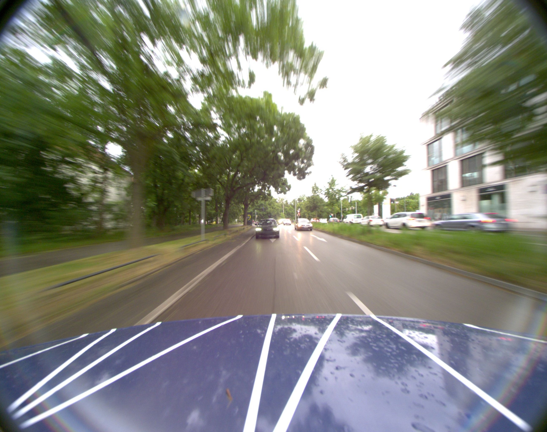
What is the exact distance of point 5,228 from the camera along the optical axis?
29.1 feet

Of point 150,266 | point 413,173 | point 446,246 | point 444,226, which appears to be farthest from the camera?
point 444,226

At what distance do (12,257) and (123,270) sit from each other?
5538mm

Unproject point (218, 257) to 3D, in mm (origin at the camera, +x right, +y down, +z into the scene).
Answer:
(-2297, 1599, 7819)

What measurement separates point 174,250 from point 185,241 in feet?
11.9

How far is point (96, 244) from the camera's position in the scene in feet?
31.7

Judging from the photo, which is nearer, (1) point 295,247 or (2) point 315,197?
(1) point 295,247

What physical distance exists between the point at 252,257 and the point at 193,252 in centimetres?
257

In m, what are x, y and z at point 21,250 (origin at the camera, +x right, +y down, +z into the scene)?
(-9.42, 1.19, 7.14)

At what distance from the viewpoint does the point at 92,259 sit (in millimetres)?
6802

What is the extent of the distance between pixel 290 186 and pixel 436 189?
20296 millimetres

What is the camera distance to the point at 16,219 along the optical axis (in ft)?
28.2

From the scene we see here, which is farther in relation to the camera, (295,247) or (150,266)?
(295,247)

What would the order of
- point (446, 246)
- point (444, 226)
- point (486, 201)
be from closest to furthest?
point (446, 246) < point (444, 226) < point (486, 201)

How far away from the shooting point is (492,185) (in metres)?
19.5

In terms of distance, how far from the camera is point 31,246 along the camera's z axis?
7.60 meters

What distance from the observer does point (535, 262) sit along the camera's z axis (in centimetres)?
472

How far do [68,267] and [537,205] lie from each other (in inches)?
1172

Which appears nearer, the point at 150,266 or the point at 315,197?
the point at 150,266

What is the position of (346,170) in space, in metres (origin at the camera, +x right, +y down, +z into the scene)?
(4.74, -3.11, 12.65)

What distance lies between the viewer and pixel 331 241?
1239cm

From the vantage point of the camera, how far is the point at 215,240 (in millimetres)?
12260

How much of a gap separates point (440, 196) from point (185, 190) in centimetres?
3166
